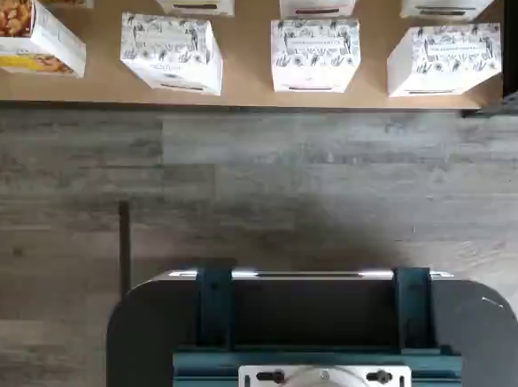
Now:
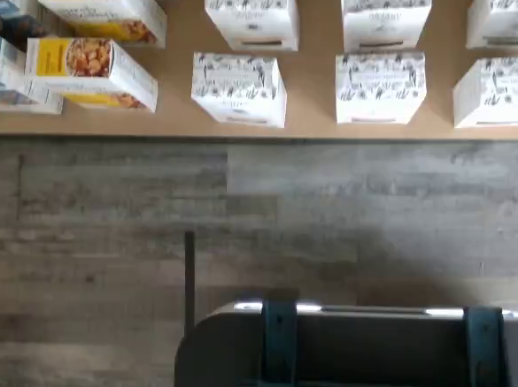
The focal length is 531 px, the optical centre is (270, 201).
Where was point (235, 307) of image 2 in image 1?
[171, 274]
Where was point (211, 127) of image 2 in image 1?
[143, 93]
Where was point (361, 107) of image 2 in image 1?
[297, 74]
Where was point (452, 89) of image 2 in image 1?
[387, 58]
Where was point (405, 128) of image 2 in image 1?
[342, 97]
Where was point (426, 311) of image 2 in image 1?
[358, 273]
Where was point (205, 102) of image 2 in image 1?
[135, 65]
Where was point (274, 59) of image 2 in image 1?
[207, 22]
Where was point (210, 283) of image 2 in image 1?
[146, 254]
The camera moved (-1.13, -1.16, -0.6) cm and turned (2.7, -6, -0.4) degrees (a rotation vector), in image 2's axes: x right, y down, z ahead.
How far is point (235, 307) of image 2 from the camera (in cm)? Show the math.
Same point in image 1: (171, 274)
Lens distortion: small
With the camera's turn undone = (171, 274) rotated by (-2.7, 6, 0.4) degrees = (227, 298)
Parallax in y = 298 - 307 = -9 px, too small to triangulate
Estimated depth ≈ 71.3 cm
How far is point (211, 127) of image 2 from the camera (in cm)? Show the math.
Same point in image 1: (143, 93)
Lens distortion: small
With the camera's turn undone = (143, 93) rotated by (-2.7, 6, 0.4) degrees = (202, 120)
Parallax in x = 202 - 211 = -9 px, too small to triangulate
Estimated depth ≈ 95.8 cm
